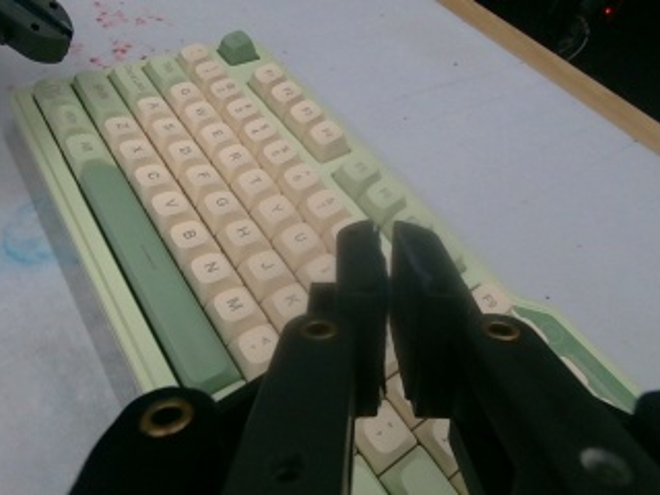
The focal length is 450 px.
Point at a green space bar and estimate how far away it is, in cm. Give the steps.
Location: (192, 345)
Edges: (132, 290), (175, 265)
Apparent size = sqrt((175 - 132)**2 + (290 - 265)**2) = 50 px
True size ~ 1.8 cm
Depth = focal length * true size / apparent size = 450 * 1.8 / 50 = 16.2 cm
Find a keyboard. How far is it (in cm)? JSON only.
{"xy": [211, 174], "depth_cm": 20.4}
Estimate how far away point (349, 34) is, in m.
0.379
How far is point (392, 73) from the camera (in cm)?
35.2
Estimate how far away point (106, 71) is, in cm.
24.6
